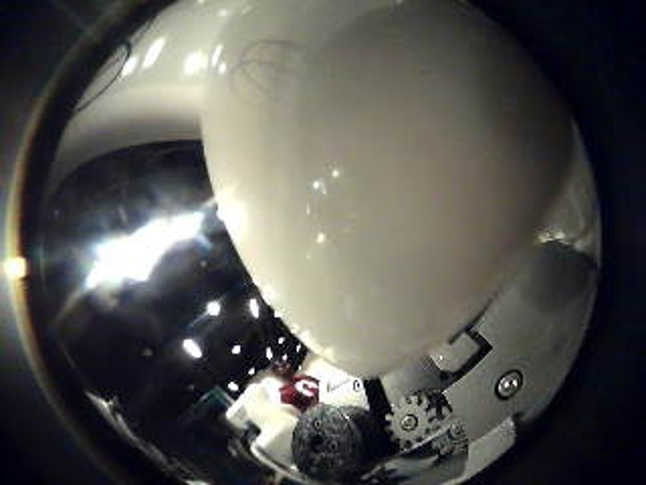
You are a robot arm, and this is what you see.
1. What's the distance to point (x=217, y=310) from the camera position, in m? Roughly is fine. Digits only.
2.67
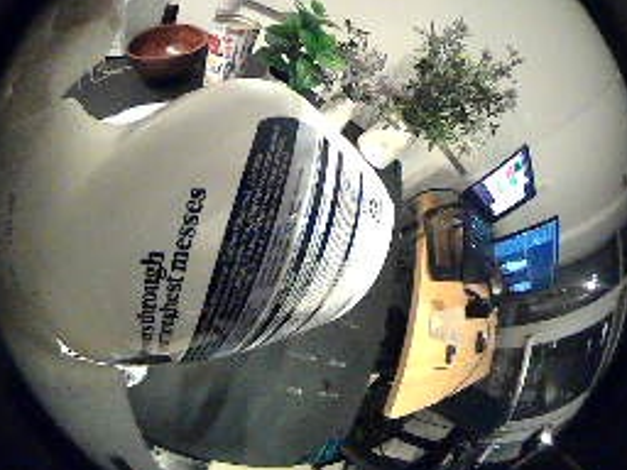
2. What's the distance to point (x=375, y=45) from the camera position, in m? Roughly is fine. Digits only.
0.28
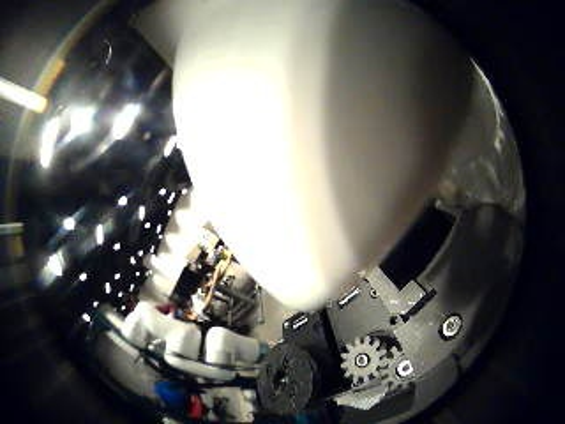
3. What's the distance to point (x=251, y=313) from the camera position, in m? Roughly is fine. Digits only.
1.89
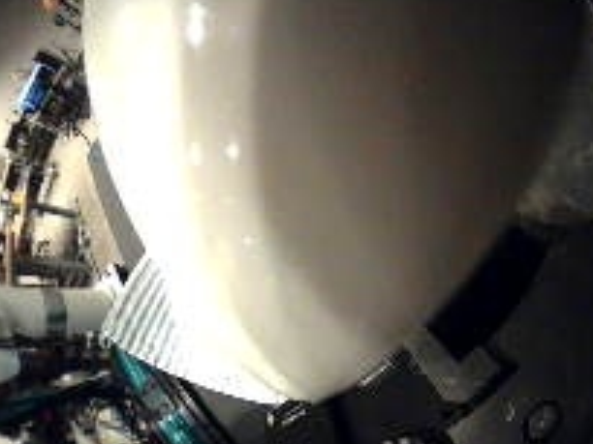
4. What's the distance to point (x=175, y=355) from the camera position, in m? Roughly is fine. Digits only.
0.19
